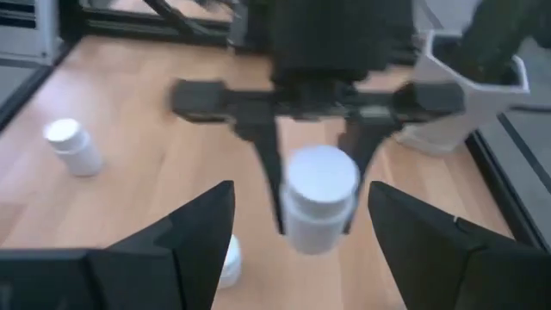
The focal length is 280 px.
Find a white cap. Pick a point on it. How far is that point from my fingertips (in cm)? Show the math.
Where the fingertips would meet: pixel (301, 202), depth ≈ 10.9 cm
White cap: pixel (322, 176), depth ≈ 14.5 cm
Forward = object depth − fingertip depth = 14.5 − 10.9 = 3.6 cm
Right of the fingertips ≈ 1.4 cm
Down from the fingertips ≈ -0.7 cm
Distance = √(forward² + right² + down²) = √(3.6² + 1.4² + (-0.7)²) = 3.9 cm
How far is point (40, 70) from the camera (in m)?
0.47
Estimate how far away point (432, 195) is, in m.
0.40
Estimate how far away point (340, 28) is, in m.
0.12
